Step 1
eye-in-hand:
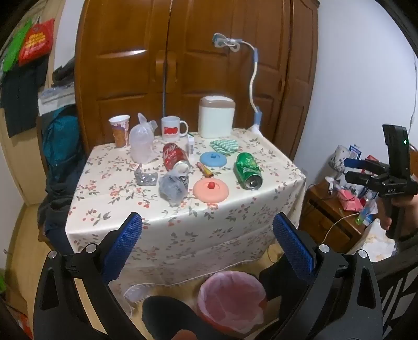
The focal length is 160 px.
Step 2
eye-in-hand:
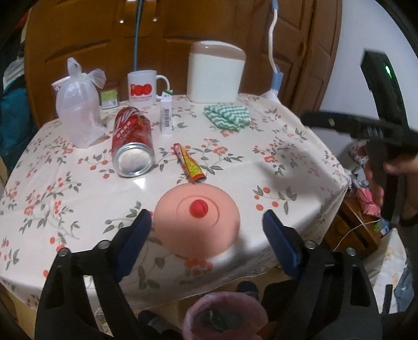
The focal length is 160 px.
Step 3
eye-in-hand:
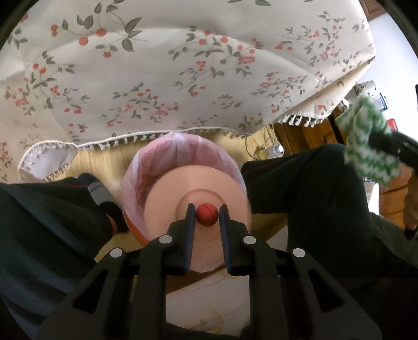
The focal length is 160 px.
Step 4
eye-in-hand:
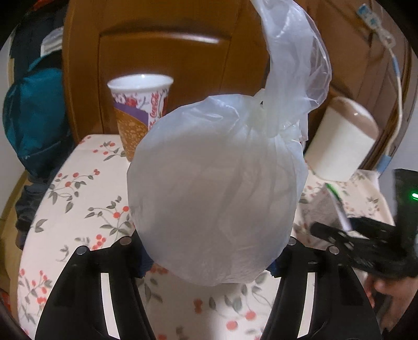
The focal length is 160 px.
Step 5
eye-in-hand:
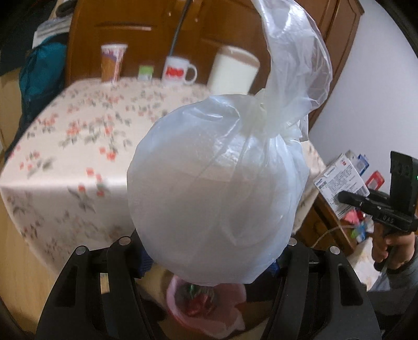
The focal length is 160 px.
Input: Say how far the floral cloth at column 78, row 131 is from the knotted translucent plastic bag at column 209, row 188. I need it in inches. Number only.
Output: 10.5
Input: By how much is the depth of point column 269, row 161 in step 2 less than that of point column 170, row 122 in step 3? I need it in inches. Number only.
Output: 2.2
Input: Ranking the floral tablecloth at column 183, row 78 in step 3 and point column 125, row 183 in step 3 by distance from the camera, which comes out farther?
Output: point column 125, row 183 in step 3
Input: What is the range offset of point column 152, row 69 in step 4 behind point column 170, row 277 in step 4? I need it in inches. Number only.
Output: 3.8
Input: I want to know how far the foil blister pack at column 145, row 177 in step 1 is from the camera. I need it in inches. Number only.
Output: 17.4
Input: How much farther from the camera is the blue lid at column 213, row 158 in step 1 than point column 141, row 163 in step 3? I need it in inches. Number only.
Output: 8.8
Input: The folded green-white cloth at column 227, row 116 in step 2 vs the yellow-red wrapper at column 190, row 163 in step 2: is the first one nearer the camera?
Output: no
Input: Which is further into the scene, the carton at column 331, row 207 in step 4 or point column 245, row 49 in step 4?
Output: point column 245, row 49 in step 4
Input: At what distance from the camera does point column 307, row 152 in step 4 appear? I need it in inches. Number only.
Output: 13.0
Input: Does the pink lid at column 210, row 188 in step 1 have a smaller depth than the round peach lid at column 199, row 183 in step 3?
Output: no
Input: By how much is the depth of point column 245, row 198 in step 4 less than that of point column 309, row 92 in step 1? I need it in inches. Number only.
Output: 37.0
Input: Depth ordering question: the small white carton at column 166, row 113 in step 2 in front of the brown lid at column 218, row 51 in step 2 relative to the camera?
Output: yes
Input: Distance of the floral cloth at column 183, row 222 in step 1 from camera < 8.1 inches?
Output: no
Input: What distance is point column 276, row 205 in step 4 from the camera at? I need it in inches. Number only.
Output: 2.4
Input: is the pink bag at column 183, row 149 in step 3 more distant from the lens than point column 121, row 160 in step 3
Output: no
